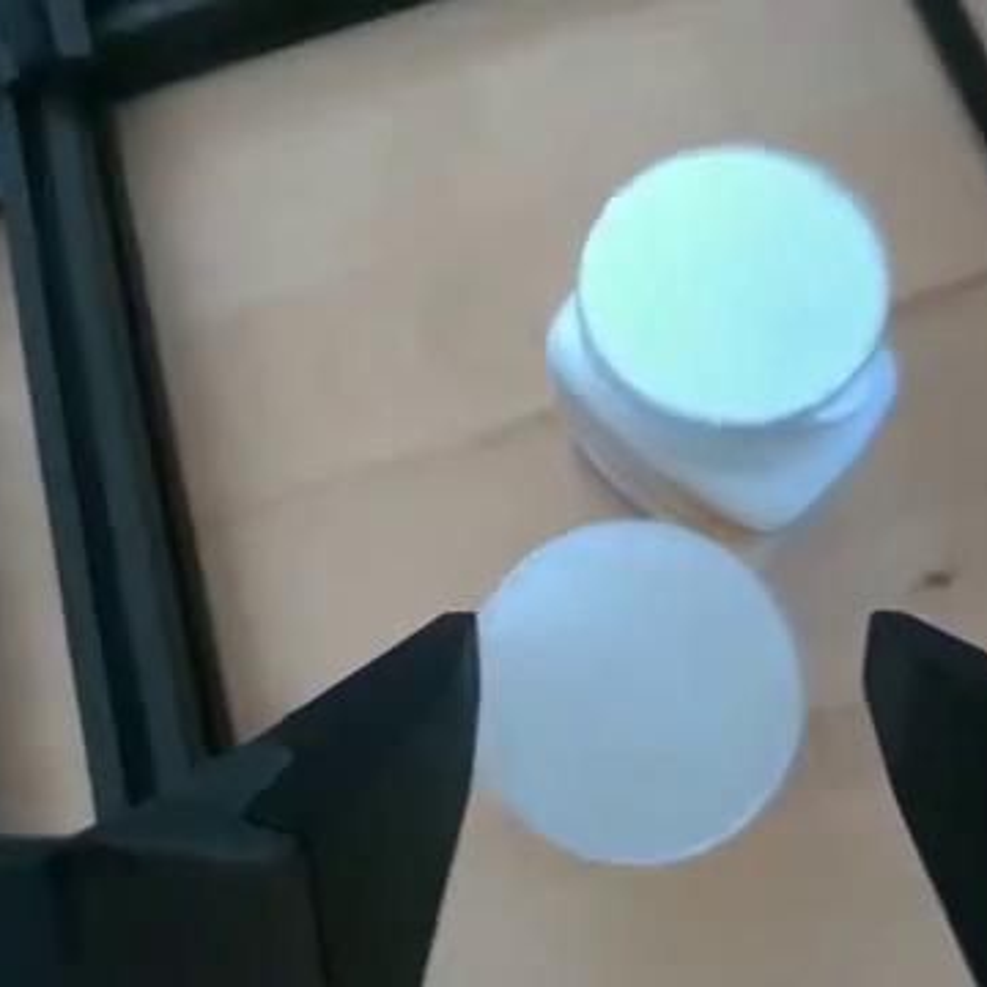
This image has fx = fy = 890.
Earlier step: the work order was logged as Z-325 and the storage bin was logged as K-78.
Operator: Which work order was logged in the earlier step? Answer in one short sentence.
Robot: The work order was logged as Z-325.
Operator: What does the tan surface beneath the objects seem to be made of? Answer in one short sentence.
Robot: The surface seems to be made of wood.
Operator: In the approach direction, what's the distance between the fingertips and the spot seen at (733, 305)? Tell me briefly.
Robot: Estimated 1.6 cm.
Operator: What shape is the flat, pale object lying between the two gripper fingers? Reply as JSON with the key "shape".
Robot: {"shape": "circle"}
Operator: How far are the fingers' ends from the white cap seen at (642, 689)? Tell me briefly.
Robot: About 0.8 cm from the white cap seen at (642, 689).
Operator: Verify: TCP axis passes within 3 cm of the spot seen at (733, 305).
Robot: No
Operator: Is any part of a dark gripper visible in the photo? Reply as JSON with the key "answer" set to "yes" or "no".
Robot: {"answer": "yes"}
